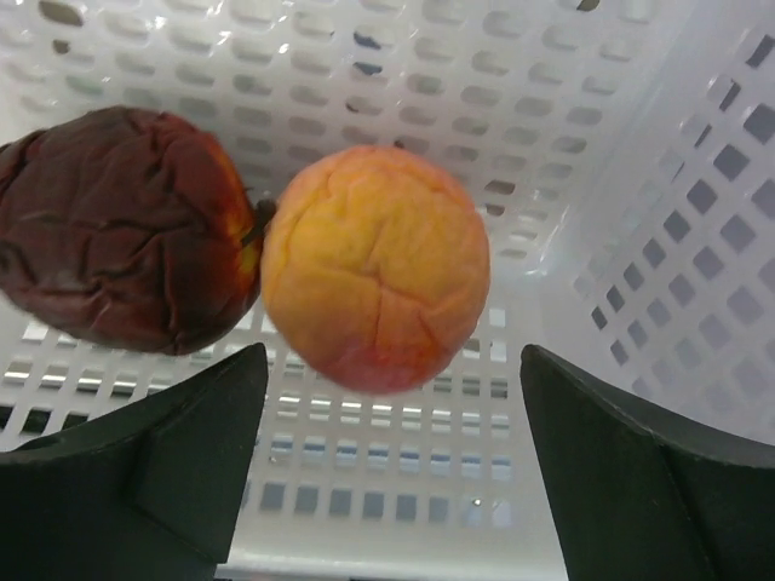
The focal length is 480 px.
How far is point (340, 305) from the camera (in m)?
0.115
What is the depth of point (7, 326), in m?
0.151
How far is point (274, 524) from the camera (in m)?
0.142
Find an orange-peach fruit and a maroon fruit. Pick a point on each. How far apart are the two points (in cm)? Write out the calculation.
Orange-peach fruit: at (378, 266), depth ≈ 11.5 cm
Maroon fruit: at (121, 230), depth ≈ 10.7 cm
Offset in the image plane ≈ 5.9 cm
Depth offset = 11.5 - 10.7 = 0.8 cm
Straight-line distance = √(offset in the image plane² + depth offset²) = √(5.9² + 0.8²) = 6.0 cm
